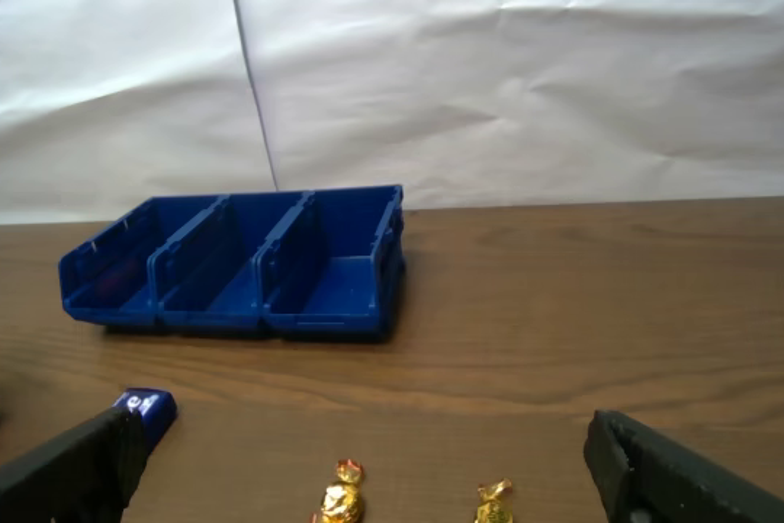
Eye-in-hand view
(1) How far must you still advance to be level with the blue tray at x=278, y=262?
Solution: 28.0 cm.
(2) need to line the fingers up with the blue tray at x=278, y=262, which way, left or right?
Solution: Left.
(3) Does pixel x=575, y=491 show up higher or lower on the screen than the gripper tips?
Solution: Lower.
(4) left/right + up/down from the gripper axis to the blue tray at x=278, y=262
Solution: 8.3 cm to the left; 11.3 cm down.
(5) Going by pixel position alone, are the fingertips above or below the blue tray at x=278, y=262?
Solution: Below.
